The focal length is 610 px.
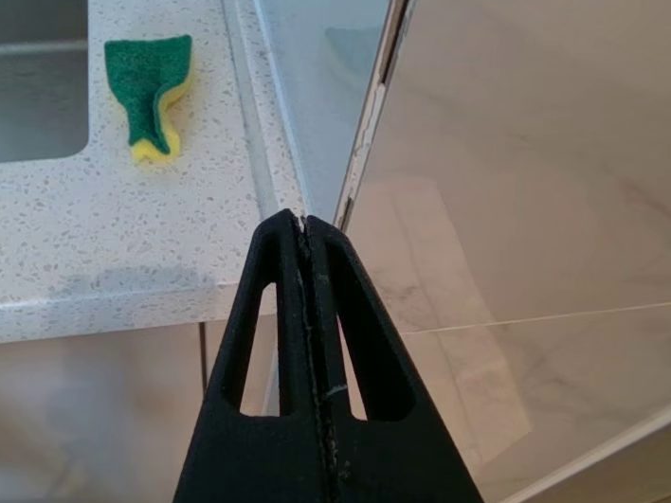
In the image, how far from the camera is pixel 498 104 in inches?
7.71

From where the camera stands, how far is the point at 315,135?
0.259 metres

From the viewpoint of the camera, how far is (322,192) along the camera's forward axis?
25.6cm

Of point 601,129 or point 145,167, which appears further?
point 145,167

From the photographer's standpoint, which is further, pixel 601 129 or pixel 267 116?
pixel 267 116

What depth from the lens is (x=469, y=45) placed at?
0.177 m

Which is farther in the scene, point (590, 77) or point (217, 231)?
point (217, 231)

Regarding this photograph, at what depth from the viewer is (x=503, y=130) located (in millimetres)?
205

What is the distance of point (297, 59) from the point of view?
28.4cm

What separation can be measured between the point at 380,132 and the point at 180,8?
0.936 feet

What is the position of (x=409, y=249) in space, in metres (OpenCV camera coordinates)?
(0.029, -0.001, 0.258)

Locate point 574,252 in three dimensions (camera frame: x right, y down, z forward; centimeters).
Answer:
(9.7, 0.1, 26.8)

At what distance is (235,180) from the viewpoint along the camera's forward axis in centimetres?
34.4

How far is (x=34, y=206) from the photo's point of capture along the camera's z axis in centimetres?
31.6

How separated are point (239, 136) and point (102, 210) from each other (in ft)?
0.306

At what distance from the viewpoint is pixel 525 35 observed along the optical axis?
6.91 inches

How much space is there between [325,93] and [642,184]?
0.118 m

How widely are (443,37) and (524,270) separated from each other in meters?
0.133

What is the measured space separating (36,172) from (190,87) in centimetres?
11.1

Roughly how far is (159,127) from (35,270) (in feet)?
0.344

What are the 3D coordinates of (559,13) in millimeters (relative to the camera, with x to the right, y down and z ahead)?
(58, -63, 171)
